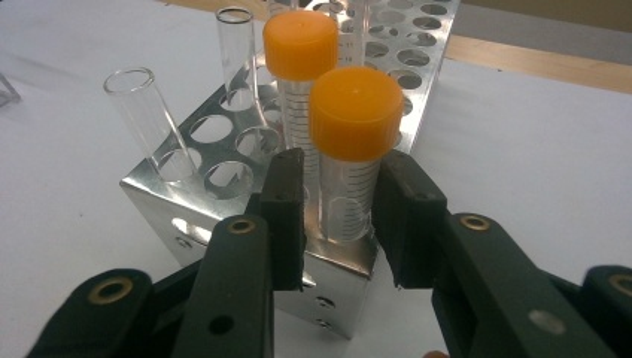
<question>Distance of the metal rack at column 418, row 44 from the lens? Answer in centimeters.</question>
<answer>19.3 cm</answer>
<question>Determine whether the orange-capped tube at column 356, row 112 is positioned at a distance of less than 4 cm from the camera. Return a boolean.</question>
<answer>false</answer>
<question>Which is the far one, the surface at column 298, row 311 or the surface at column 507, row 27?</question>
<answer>the surface at column 507, row 27</answer>
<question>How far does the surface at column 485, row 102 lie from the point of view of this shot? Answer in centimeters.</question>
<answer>27.9 cm</answer>
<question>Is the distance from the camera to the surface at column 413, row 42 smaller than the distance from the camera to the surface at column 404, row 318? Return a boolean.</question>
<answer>false</answer>
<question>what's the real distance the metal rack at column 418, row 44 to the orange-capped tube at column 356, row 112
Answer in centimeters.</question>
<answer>15.9 cm</answer>
